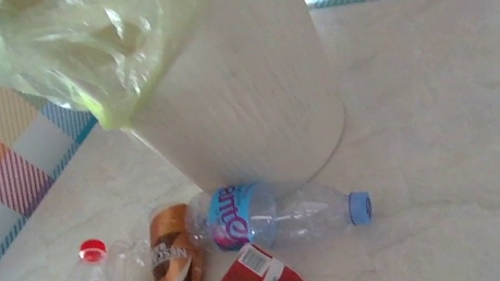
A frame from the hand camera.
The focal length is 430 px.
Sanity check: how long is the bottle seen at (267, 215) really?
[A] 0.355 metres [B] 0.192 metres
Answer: B
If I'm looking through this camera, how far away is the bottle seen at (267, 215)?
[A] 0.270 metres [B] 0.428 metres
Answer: B
